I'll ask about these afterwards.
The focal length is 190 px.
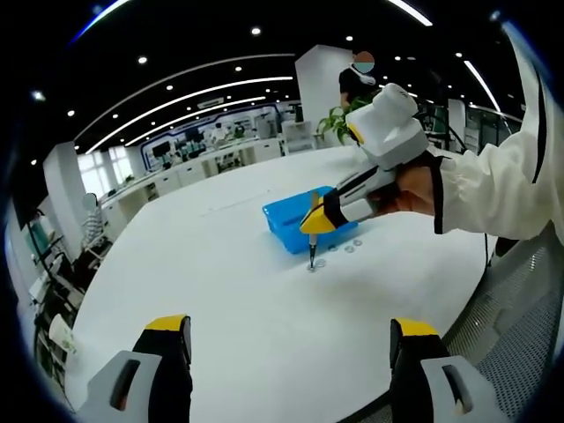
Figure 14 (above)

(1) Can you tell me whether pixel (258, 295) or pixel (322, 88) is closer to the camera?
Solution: Should be pixel (258, 295).
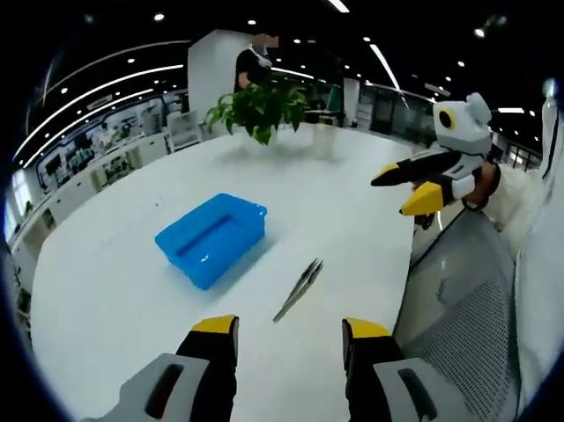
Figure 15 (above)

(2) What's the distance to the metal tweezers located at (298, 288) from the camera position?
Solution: Depth: 25.2 cm.
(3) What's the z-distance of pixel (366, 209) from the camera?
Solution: It's roughly 41.8 cm from the lens.
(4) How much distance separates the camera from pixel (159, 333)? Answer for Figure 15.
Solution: Roughly 17.3 cm.
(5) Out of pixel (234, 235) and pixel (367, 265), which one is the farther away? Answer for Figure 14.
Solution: Pixel (234, 235) lies farther out.
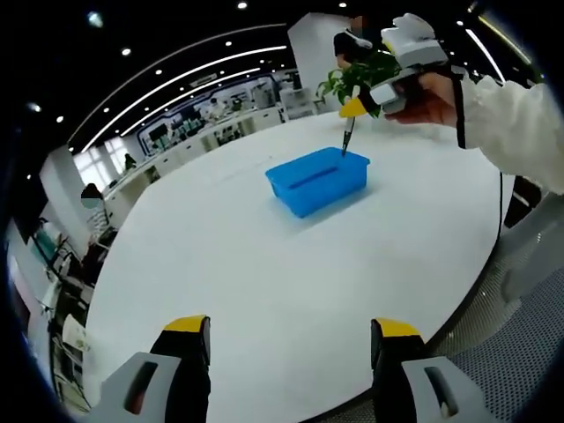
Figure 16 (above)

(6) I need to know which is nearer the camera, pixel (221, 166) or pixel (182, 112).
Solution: Pixel (221, 166), by the look of it.
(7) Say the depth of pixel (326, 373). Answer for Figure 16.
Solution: Approximately 13.4 cm.
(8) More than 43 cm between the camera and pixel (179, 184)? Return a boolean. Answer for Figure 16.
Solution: true
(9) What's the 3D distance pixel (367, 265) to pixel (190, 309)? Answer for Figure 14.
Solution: Around 28.4 cm, point to point.
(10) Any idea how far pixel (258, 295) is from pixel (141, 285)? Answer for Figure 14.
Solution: About 27.7 cm apart.
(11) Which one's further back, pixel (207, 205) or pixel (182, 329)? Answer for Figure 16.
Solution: Pixel (207, 205), it's more distant.
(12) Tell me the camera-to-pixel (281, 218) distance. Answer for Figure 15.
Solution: 37.8 cm, roughly.
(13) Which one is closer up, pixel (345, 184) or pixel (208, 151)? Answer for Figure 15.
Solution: The closer one is pixel (345, 184).
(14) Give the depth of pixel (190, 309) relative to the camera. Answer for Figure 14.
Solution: It's about 23.5 cm away.
